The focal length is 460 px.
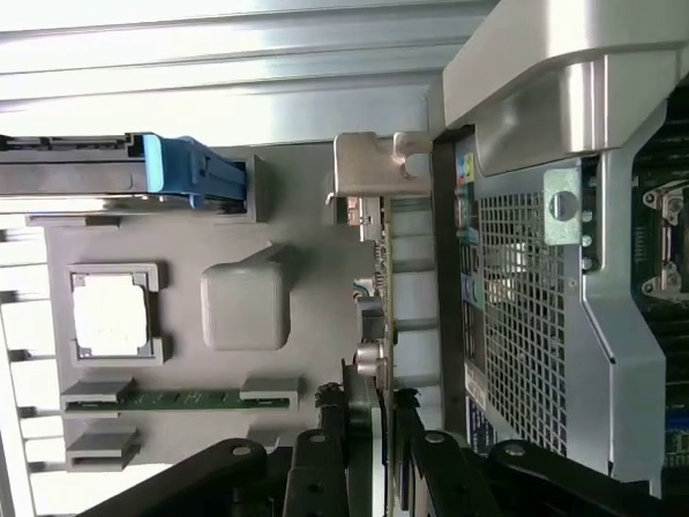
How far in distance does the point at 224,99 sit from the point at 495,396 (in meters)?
0.238

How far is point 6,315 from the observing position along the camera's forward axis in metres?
0.297

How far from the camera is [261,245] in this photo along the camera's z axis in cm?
29.1

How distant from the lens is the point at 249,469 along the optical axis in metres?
0.095

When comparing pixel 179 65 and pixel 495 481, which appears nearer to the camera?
pixel 495 481

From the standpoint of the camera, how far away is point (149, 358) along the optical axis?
0.928ft

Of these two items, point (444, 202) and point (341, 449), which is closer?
point (341, 449)

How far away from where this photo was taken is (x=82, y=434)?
0.294m

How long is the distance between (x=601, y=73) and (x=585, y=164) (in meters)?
0.027

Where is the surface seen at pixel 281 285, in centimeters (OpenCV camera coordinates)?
(-2.1, 0.9, 15.3)

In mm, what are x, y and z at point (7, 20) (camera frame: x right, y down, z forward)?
(-208, -147, 280)

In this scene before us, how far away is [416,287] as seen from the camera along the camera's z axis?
301 millimetres

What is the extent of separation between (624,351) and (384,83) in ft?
0.702

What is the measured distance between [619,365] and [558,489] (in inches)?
2.41

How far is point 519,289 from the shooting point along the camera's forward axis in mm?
199

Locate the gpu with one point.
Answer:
(365, 335)

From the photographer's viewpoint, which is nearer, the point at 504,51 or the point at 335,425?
the point at 335,425

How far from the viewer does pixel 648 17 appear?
0.124m
